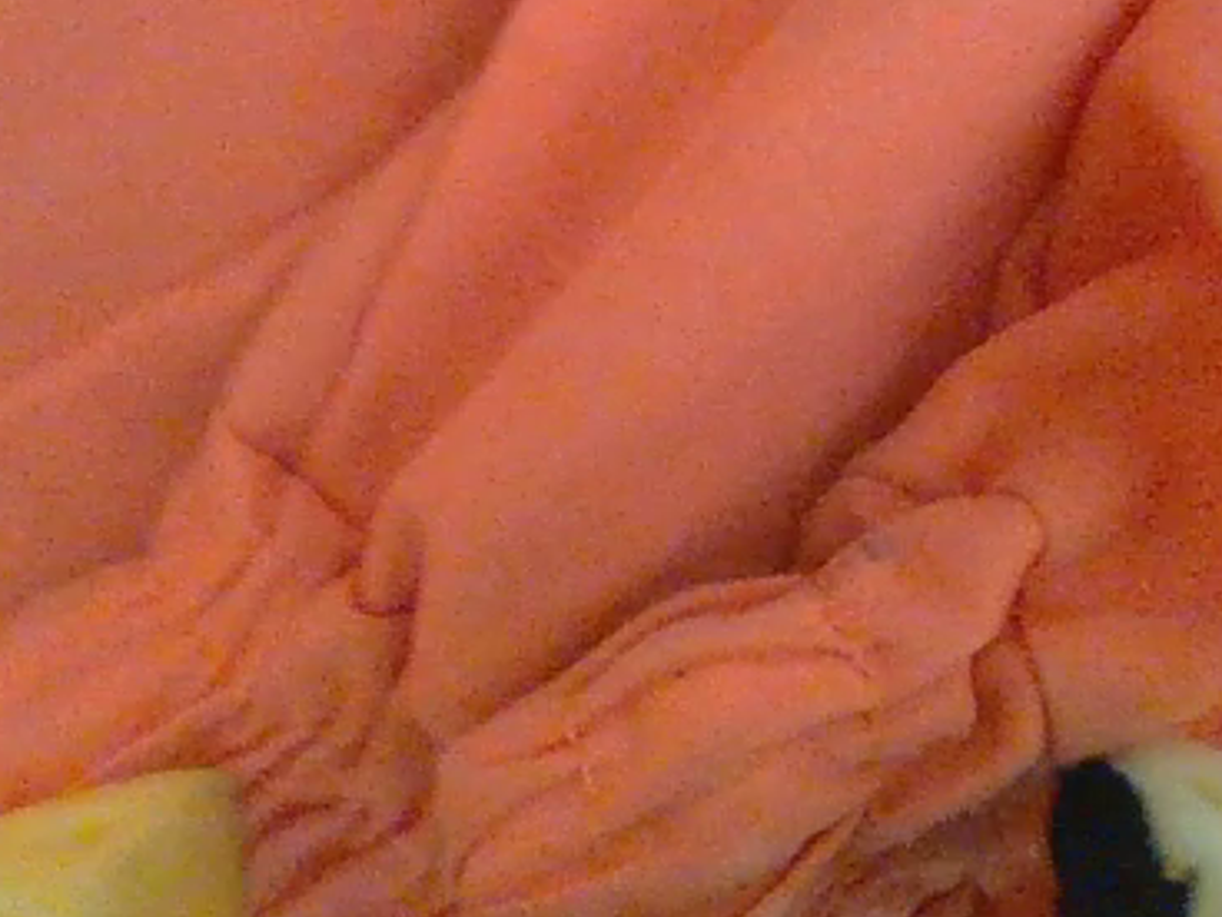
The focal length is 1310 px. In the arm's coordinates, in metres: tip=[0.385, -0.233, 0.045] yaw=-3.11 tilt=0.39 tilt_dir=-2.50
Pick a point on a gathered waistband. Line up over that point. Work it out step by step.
Gathered waistband: at (675, 732)
Spot straight below the gripper: (641, 799)
Gap right in the image ≈ 0.001 m
Gap up in the image ≈ 0.007 m
Image right, in the arm's axes = (cos(yaw), sin(yaw)) = (cos(-3.11), sin(-3.11)) = (-1.000, -0.032)
Image up, in the arm's axes = (-sin(yaw), cos(yaw)) = (0.032, -1.000)
Move = gap right × image right + gap up × image up = 0.001 × (-1.000, -0.032) + 0.007 × (0.032, -1.000) = (-0.001, -0.007) m
Goal = tip + move = (0.385, -0.233) + (-0.001, -0.007) = (0.384, -0.240) m
Distance to move = √((-0.001)² + (-0.007)²) = 0.007 m
Lined up to begin with (within 0.02 m)? 0.007 < 0.02, so yes
